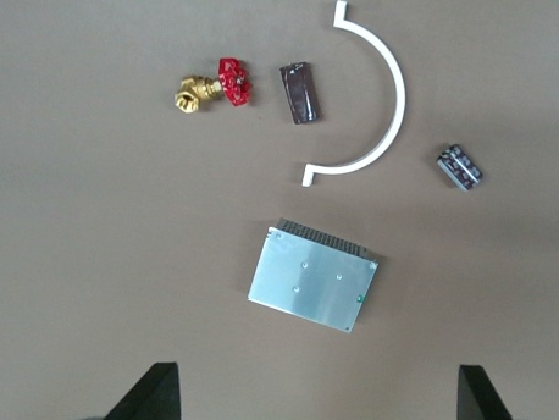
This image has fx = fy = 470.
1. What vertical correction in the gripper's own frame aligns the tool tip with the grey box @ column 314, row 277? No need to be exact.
2 inches down
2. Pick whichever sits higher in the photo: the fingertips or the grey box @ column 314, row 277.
the grey box @ column 314, row 277
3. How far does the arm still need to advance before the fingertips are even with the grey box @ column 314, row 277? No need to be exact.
15 inches
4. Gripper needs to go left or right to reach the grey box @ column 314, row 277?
left
